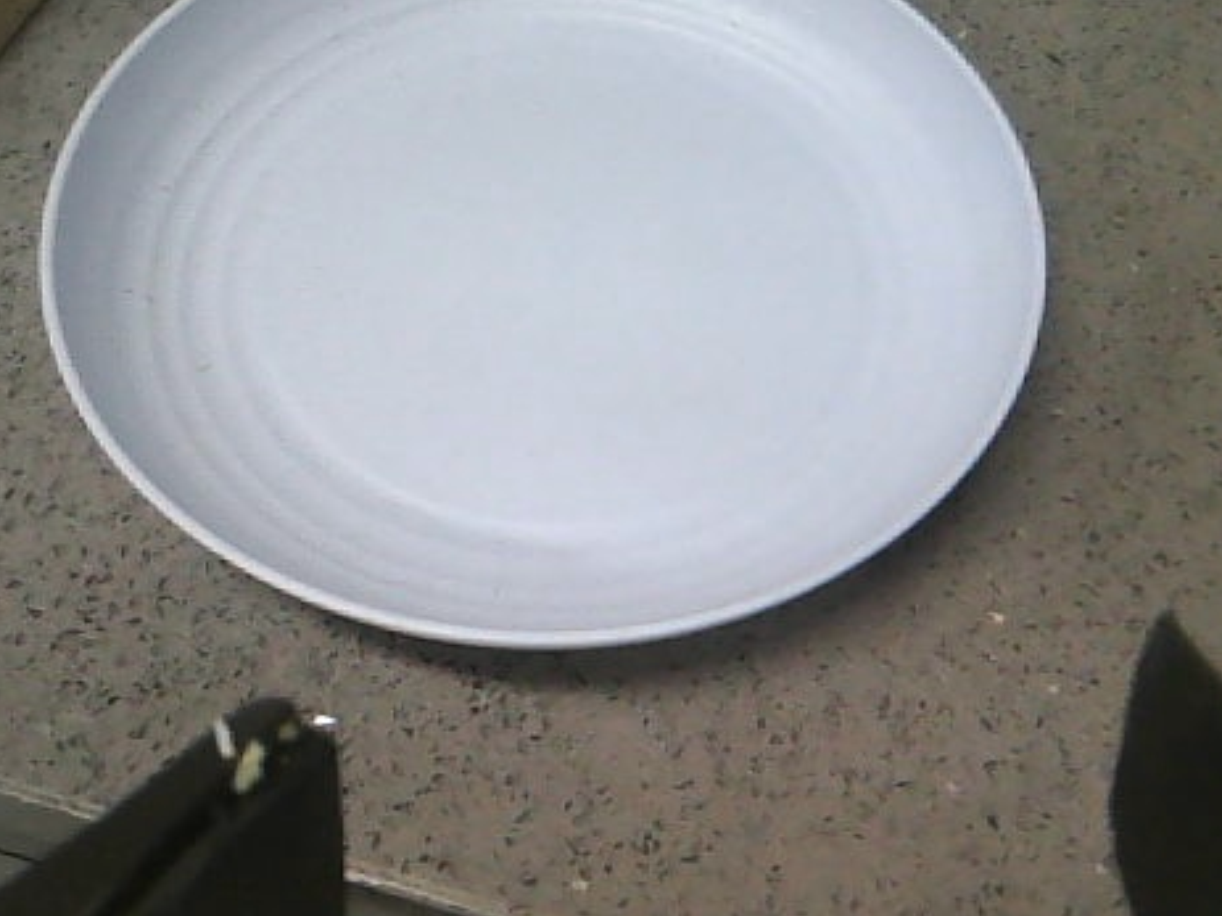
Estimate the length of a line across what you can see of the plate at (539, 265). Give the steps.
Physical span ≈ 22.1 cm
Opposite edges: (43, 267), (1043, 267)
Span in the image = 1043 - 43 = 1000 px
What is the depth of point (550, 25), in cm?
36.4
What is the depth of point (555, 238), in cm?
33.0
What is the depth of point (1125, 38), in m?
0.391
